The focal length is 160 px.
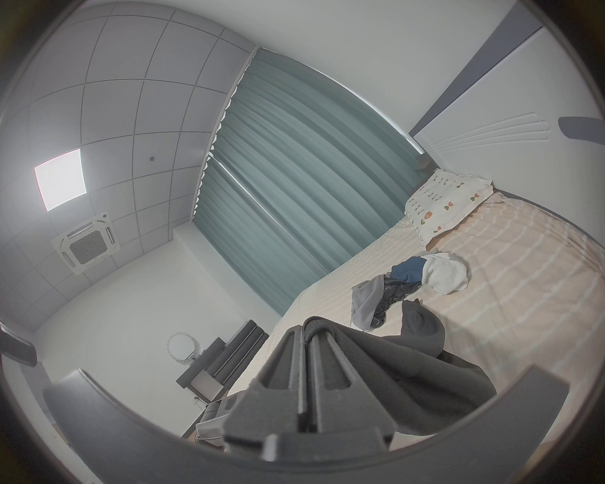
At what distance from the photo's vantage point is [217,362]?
201.9 centimetres

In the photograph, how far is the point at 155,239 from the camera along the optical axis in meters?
2.52

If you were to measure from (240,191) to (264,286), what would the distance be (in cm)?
169.7

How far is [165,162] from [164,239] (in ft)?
5.95

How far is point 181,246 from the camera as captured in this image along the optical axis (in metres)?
2.87

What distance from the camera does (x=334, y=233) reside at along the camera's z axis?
189.2 cm

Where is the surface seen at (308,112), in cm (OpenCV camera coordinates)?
(7.2, -134.5, 141.6)

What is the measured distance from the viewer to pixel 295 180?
1.81 m

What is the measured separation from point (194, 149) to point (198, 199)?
1.09m

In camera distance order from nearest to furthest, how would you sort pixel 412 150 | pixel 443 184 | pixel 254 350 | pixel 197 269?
pixel 443 184, pixel 412 150, pixel 254 350, pixel 197 269

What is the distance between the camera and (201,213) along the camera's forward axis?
2871 mm

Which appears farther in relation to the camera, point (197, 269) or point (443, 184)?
point (197, 269)

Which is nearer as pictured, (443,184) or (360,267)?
(443,184)

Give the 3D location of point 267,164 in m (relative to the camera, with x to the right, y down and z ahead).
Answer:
(-0.417, -0.957, 1.866)

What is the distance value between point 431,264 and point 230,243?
292.5cm

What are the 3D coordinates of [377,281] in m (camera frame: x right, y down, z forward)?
(0.313, 0.159, 0.624)

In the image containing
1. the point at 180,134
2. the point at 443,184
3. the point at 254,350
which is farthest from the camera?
the point at 254,350

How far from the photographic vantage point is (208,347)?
2.10 metres

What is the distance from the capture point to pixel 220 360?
2.05m

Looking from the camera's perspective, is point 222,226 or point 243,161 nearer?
point 243,161

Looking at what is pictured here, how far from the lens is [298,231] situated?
209.9cm

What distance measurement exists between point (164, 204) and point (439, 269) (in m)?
3.32

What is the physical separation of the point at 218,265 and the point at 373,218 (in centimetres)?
282.4
